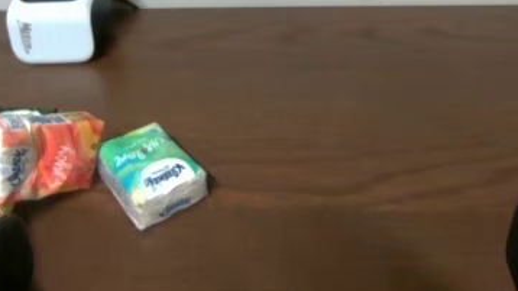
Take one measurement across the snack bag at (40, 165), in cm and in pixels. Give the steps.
True span ≈ 5.8 cm
Edge pixels: (39, 115), (41, 198)
Span in the image = √((41 - 39)² + (198 - 115)²) = 83 px
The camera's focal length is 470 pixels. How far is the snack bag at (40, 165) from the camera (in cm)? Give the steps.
Distance = focal length · true span / span in the image = 470 · 5.8 / 83 = 32.8 cm
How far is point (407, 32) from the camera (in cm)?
53.6
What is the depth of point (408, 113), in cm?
40.6
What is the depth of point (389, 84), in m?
0.446
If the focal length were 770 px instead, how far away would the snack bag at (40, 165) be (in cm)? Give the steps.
Distance = focal length · true span / span in the image = 770 · 5.8 / 83 = 53.8 cm
